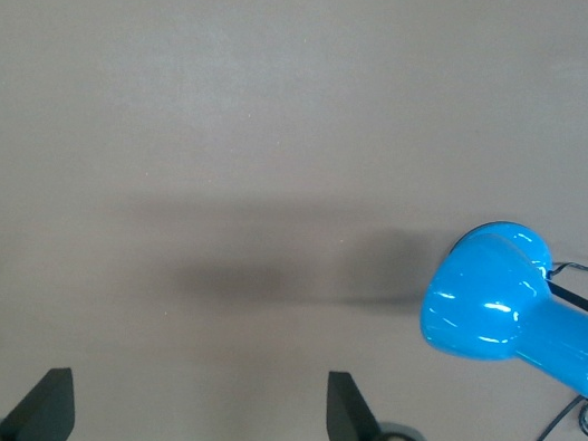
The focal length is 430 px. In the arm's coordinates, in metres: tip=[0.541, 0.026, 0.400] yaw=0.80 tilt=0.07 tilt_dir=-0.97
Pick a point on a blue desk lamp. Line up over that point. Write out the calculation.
Blue desk lamp: at (494, 306)
Where the gripper would land: (226, 211)
Error right in the picture ≈ 0.212 m
Error up in the picture ≈ -0.038 m
Picture right, in the arm's axes = (cos(yaw), sin(yaw)) = (cos(0.80), sin(0.80)) = (0.697, 0.717)
Picture up, in the arm's axes = (-sin(yaw), cos(yaw)) = (-0.717, 0.697)
Move = error right · picture right + error up · picture up = 0.212 · (0.697, 0.717) + (-0.038) · (-0.717, 0.697) = (0.175, 0.126) m
Target = tip + move = (0.541, 0.026) + (0.175, 0.126) = (0.716, 0.152) m
Length of the move = √(0.175² + 0.126²) = 0.216 m
Lined up to begin with (within 0.02 m)? 0.216 ≥ 0.02, so no
